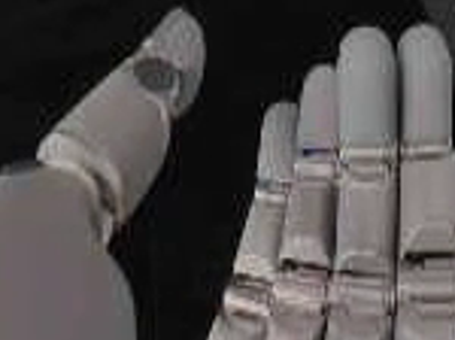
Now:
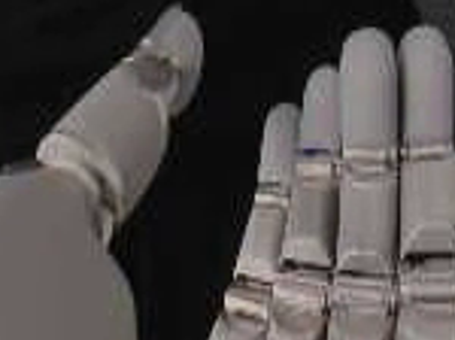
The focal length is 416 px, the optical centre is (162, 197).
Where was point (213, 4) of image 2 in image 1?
[216, 3]
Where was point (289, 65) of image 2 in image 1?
[289, 62]
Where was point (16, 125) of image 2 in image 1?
[17, 124]
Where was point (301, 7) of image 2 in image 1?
[308, 4]
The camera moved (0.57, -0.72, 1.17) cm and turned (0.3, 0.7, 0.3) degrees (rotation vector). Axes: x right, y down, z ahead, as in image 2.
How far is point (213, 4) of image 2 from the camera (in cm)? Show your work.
Same point in image 1: (216, 3)
Lens distortion: too large to triangulate
Depth ≈ 79.3 cm
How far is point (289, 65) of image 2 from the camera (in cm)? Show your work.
Same point in image 1: (289, 62)
Lens distortion: too large to triangulate
Depth ≈ 71.1 cm
